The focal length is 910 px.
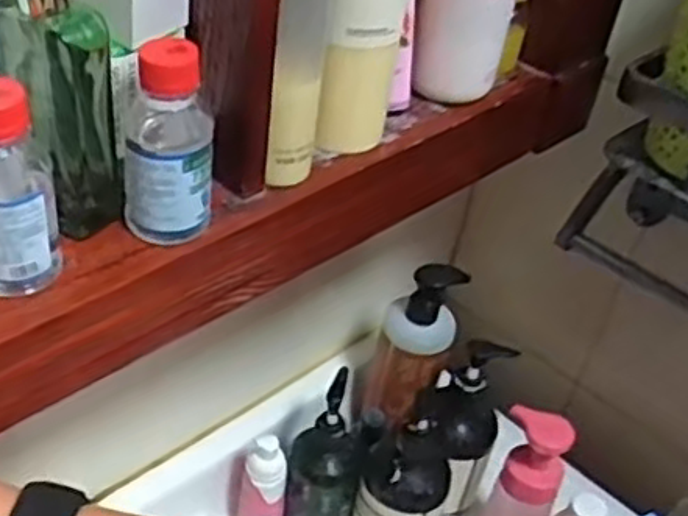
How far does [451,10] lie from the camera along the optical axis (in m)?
0.572

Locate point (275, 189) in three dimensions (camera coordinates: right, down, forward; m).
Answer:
(-0.040, -0.038, 0.516)

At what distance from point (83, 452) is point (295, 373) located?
244 millimetres

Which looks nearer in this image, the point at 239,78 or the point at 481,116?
the point at 239,78

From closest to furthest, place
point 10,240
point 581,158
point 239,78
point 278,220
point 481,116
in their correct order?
point 10,240, point 239,78, point 278,220, point 481,116, point 581,158

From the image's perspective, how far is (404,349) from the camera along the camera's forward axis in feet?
2.643

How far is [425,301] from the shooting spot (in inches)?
31.54

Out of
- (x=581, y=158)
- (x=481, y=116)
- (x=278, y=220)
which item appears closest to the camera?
(x=278, y=220)

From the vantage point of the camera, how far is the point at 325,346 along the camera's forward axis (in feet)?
2.950

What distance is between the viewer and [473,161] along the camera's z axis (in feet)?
2.087

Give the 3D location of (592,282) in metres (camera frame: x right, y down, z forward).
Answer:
(0.231, 0.025, 0.916)

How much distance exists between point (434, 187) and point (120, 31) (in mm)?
253

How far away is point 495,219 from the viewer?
958 mm

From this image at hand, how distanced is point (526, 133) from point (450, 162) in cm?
8.8

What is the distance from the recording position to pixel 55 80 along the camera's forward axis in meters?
0.424

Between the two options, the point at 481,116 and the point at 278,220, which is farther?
the point at 481,116

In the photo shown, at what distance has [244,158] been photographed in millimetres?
495

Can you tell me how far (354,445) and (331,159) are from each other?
31.9 cm

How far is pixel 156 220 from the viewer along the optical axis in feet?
1.502

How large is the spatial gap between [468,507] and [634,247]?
27.5cm

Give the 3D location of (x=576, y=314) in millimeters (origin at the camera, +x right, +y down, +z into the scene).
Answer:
(224, 57, 945)
